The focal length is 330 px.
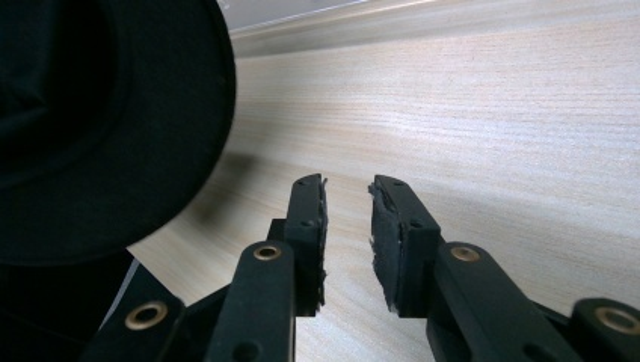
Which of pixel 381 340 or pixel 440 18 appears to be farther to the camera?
pixel 440 18

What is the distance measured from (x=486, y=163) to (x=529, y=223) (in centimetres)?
2.9

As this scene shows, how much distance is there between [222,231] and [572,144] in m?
0.193

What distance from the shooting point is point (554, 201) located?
11.5 centimetres

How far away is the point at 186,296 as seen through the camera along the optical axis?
0.218 meters

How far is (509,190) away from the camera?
12.5cm

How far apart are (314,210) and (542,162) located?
0.094 m

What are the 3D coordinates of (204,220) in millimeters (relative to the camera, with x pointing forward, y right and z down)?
(236, -83, 29)

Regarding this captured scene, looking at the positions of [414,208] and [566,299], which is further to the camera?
[566,299]

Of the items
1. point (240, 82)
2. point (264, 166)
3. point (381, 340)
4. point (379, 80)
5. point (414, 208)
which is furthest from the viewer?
point (240, 82)

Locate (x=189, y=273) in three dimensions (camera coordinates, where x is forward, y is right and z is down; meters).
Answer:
(0.225, -0.089, 0.064)

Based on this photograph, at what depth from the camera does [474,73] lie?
0.151 meters

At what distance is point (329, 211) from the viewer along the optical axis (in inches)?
6.77

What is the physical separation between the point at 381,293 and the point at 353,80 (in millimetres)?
122

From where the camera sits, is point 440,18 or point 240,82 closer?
point 440,18

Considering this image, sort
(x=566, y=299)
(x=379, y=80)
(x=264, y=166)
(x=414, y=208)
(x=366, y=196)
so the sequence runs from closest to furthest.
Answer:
(x=414, y=208) < (x=566, y=299) < (x=366, y=196) < (x=379, y=80) < (x=264, y=166)

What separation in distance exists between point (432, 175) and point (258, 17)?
0.216 metres

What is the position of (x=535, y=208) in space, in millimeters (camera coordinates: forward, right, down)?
(118, 78, 10)

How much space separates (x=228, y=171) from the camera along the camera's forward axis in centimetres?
24.0

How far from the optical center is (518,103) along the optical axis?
13.4cm

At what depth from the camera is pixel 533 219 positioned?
117 millimetres

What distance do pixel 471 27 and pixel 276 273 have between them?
6.21 inches

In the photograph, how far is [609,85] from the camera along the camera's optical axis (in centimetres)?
11.8
